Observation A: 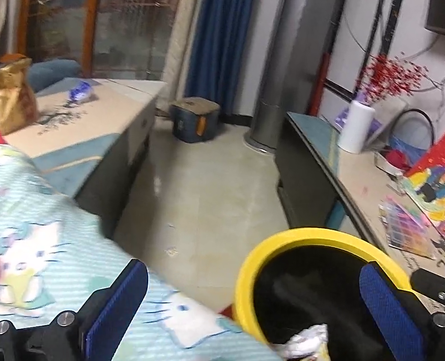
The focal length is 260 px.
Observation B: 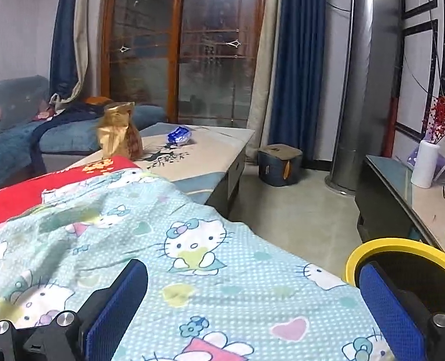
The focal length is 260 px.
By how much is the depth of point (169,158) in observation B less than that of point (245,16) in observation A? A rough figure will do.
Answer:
0.48 m
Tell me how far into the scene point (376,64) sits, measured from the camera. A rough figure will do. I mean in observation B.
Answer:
1.44 m
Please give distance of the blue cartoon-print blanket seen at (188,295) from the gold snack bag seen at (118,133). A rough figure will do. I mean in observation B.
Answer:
0.90 m
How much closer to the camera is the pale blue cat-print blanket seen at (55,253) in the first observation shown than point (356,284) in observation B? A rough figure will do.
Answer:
0.14 m
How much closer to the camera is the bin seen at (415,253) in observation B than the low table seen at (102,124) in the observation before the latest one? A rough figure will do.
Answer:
0.43 m
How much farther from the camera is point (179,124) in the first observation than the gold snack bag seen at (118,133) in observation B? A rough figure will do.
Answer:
0.73 m
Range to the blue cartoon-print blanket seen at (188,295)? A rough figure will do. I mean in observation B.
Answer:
0.26 m
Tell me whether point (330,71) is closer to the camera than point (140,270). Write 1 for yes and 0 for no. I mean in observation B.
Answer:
0
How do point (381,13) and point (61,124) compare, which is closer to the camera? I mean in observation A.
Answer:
Point (61,124)
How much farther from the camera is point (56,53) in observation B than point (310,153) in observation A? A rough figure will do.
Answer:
1.14 m
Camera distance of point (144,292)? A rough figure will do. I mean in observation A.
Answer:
0.10 m
